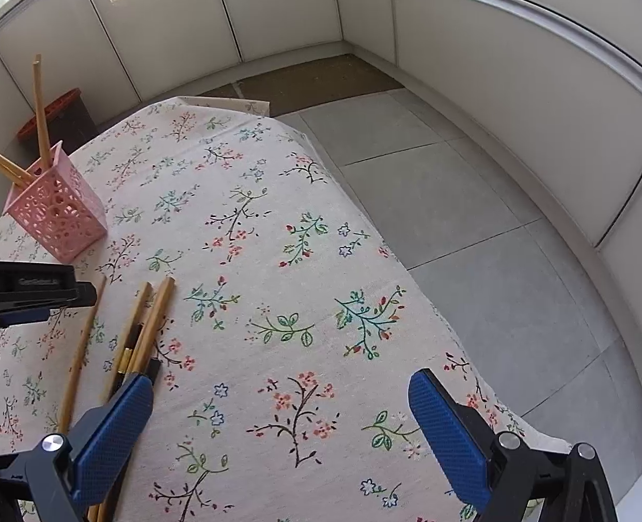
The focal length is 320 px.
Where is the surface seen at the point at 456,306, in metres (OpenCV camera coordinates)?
(0.220, 0.068, 0.478)

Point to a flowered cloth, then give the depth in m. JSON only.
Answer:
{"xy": [287, 276], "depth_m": 0.225}

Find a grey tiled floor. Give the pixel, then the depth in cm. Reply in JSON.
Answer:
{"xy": [467, 214], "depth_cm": 58.2}

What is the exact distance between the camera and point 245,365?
0.189m

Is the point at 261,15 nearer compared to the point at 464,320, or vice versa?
the point at 464,320

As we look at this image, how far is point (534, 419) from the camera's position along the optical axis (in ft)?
1.167

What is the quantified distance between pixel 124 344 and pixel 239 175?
18.9 centimetres

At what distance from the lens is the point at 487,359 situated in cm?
42.2

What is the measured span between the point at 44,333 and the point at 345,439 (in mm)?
292

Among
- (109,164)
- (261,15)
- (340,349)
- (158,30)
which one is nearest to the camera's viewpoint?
(340,349)

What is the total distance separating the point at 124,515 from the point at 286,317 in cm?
18.3

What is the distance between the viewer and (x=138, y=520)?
127mm

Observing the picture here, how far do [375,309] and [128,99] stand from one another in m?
1.215

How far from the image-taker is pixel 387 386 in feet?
0.568

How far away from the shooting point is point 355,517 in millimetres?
131

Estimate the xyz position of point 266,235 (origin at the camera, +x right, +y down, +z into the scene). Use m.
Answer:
(-0.043, -0.020, 0.249)

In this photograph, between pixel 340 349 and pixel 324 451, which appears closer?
pixel 324 451

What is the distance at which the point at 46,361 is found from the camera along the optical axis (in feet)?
0.655

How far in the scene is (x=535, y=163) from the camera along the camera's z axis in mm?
501
